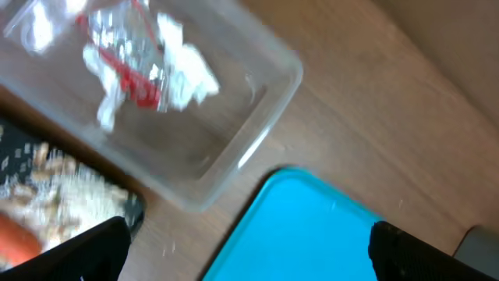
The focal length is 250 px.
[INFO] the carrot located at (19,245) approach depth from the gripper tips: 12.8 centimeters.
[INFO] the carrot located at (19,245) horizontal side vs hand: Left.
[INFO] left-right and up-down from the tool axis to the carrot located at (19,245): Left by 25.6 centimeters, down by 15.4 centimeters.
